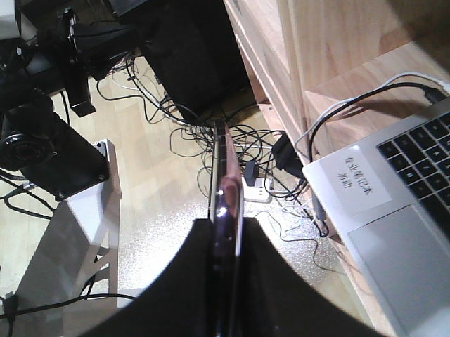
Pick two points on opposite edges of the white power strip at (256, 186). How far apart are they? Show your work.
True span ~ 9.3 cm
Edge pixels: (256, 201), (257, 177)
Span in pixels = sqrt((257 - 256)**2 + (201 - 177)**2) = 24 px
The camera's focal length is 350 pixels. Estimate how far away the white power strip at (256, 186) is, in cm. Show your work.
Distance from the camera = focal length * true span / span in pixels = 350 * 9.3 / 24 = 135.6 cm
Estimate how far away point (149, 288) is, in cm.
7.6
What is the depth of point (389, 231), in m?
0.36
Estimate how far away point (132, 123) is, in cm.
171.6
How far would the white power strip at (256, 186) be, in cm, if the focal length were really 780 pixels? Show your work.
Distance from the camera = focal length * true span / span in pixels = 780 * 9.3 / 24 = 302.3 cm
